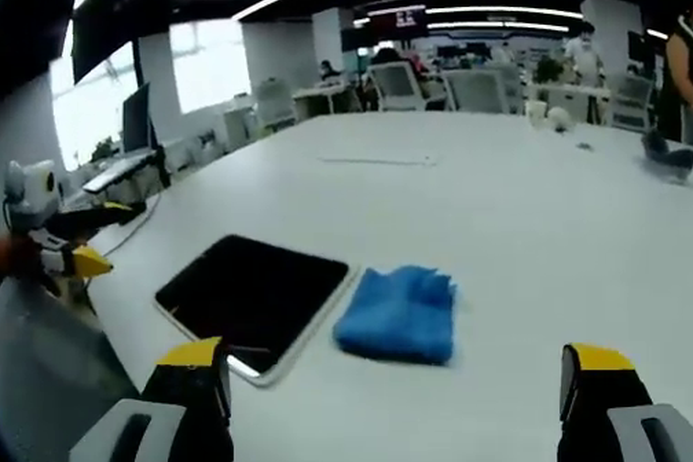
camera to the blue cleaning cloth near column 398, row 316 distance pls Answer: 22.0cm, roughly.
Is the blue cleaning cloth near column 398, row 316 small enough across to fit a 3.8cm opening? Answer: No
